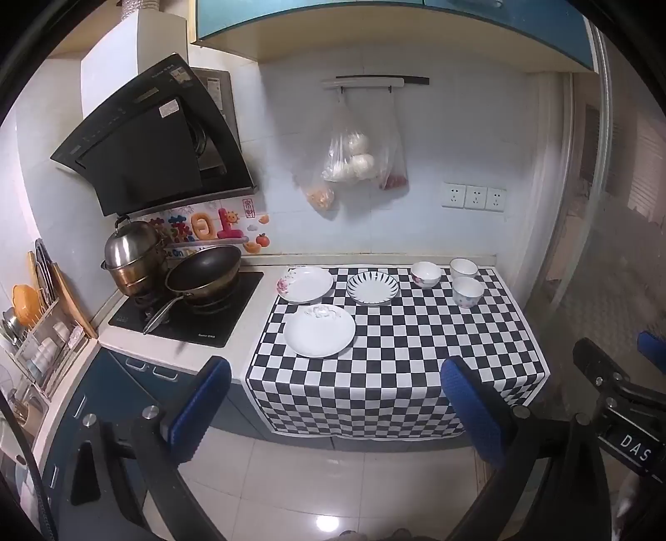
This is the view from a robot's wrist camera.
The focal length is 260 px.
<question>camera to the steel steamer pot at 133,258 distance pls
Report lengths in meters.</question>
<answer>0.720</answer>
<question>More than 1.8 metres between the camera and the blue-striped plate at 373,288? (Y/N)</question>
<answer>N</answer>
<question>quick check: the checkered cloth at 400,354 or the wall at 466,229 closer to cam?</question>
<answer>checkered cloth</answer>
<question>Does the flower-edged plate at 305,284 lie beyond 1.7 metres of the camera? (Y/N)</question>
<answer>N</answer>
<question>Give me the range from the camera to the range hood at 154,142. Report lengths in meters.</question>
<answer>0.507</answer>
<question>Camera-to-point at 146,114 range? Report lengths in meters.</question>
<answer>0.430</answer>
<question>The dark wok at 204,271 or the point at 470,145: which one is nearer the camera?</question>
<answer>point at 470,145</answer>
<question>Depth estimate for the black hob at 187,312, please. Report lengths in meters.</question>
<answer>0.830</answer>
